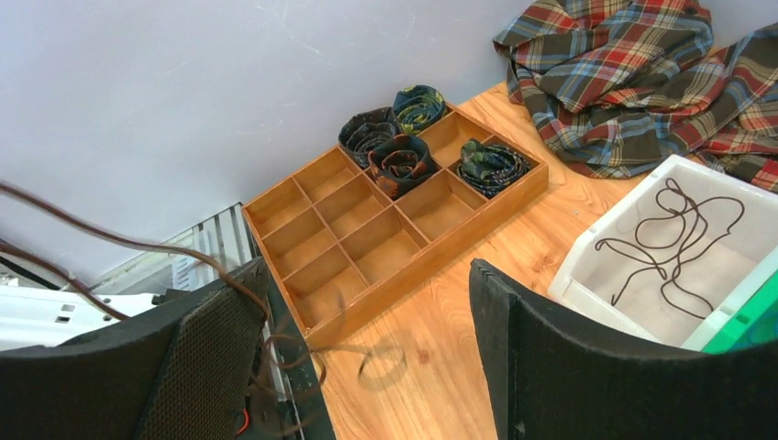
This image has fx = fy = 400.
[INFO] distance from fingertips to the wooden divided tray near <355, 247>: 35.6 cm
[INFO] fingertip distance (the white bin near <725, 277>): 40.0 cm
